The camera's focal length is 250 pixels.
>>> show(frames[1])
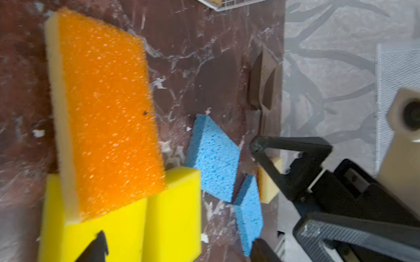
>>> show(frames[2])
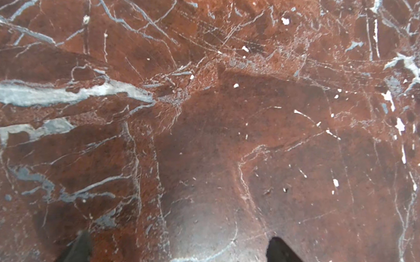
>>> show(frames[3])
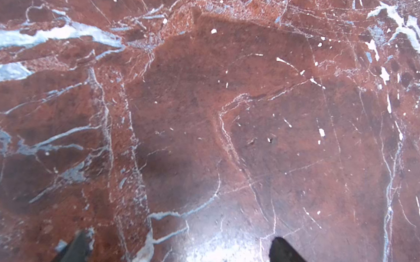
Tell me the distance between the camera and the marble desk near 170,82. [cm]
About 13.6 cm

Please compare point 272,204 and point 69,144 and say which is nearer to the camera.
Point 69,144

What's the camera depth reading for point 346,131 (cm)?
About 19.3 cm

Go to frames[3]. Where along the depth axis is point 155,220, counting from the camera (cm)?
About 12.8 cm

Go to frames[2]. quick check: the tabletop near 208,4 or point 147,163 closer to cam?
Point 147,163

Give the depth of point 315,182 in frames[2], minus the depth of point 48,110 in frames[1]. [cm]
3.7 cm

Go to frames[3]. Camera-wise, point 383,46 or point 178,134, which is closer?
Point 178,134

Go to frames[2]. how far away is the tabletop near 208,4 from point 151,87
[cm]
About 6.7 cm

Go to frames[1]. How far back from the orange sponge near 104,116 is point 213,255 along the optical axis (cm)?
About 23.0 cm

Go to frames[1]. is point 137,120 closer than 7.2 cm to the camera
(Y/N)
N

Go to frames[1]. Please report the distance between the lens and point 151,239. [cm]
About 21.6 cm

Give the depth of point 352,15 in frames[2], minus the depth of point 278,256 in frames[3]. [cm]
12.3 cm

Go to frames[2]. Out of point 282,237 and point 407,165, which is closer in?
Point 282,237

